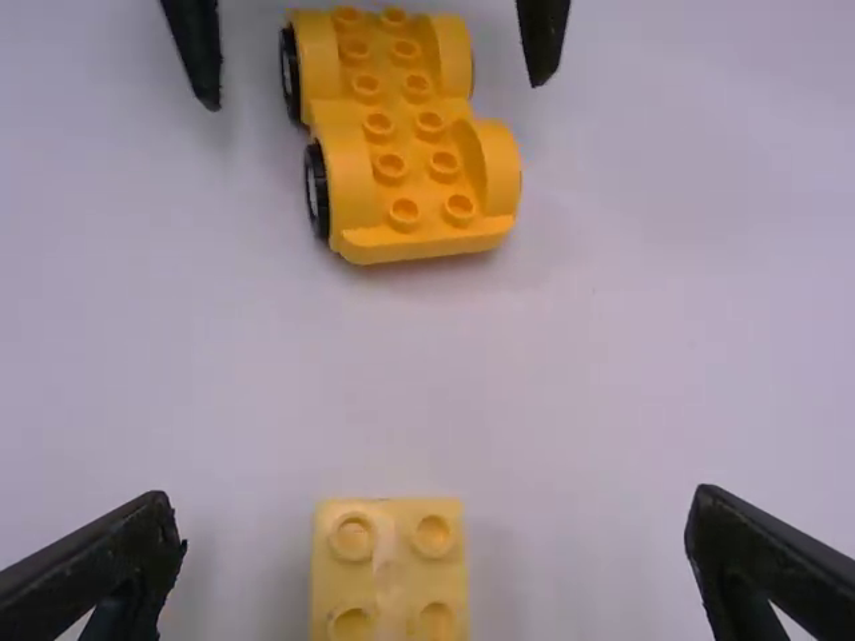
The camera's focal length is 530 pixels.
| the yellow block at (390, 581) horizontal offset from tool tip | 8 mm to the left |
